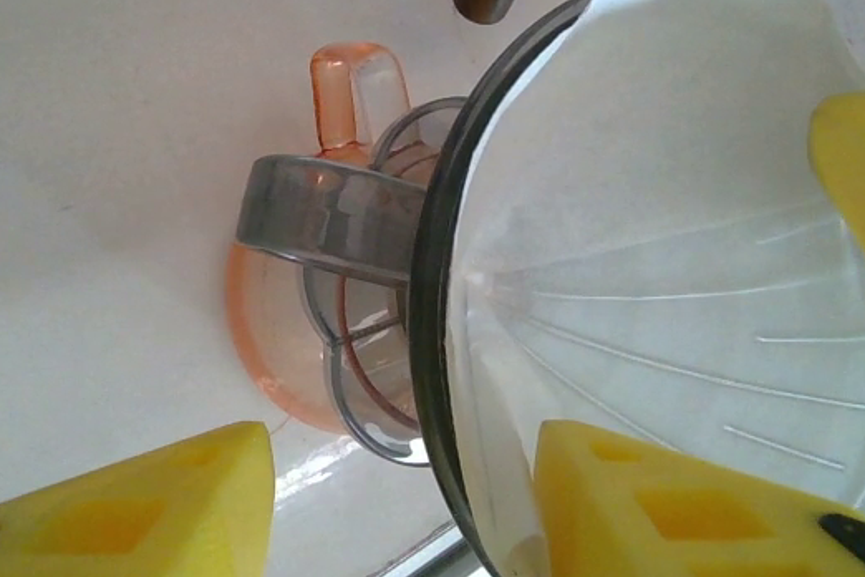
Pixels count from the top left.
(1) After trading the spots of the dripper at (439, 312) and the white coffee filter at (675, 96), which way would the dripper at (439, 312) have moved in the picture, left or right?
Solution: right
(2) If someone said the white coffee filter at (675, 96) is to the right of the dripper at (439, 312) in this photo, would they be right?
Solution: yes
